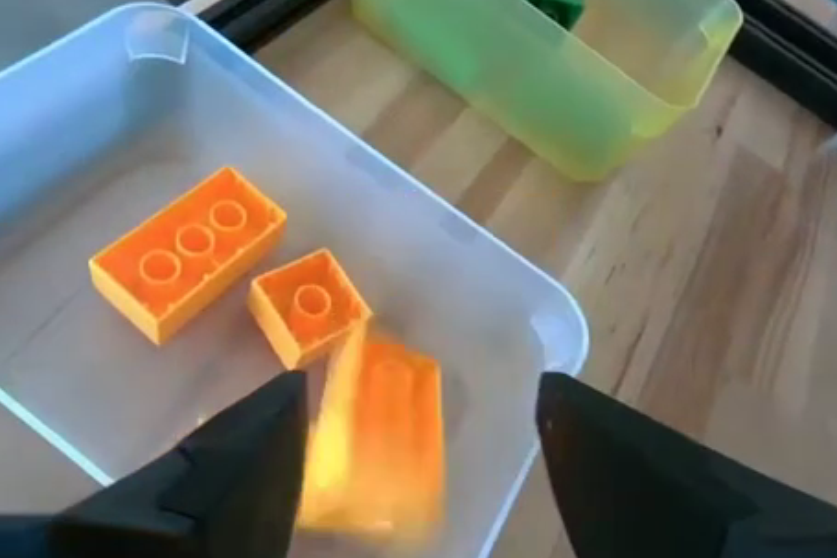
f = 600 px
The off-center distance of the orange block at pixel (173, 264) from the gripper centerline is 80 mm left.
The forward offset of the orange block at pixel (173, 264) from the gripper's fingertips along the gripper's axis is 97 mm.
